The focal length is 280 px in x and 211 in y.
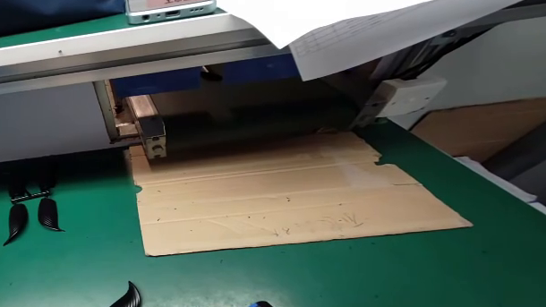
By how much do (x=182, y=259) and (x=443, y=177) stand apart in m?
0.52

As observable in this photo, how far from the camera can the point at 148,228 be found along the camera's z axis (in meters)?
0.46

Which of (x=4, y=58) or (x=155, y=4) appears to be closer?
(x=4, y=58)

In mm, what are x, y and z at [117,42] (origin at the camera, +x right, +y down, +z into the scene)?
(-126, -135, 229)

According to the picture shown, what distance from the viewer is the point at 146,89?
55.6 cm

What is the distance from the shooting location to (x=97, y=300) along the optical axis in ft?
1.12

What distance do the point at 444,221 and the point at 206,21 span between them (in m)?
0.55

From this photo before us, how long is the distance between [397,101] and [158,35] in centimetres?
57.2

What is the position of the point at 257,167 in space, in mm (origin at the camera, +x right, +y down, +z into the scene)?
(-29, 37, 639)

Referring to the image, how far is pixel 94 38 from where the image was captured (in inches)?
8.59

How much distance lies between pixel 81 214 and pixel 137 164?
0.640ft

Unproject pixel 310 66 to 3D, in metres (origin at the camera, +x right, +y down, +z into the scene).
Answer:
(0.027, -0.101, 0.301)

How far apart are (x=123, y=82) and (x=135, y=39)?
13.61 inches

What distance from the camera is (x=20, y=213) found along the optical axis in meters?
0.41

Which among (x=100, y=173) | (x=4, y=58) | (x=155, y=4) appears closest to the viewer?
(x=4, y=58)

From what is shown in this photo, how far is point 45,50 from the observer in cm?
20.1

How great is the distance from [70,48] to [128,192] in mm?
393

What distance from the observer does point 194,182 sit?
1.866 feet

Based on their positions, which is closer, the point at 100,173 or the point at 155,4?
the point at 155,4

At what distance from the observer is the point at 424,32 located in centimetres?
31.8

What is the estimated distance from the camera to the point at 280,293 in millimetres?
439

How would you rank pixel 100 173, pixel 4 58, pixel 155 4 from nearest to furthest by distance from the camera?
pixel 4 58
pixel 155 4
pixel 100 173
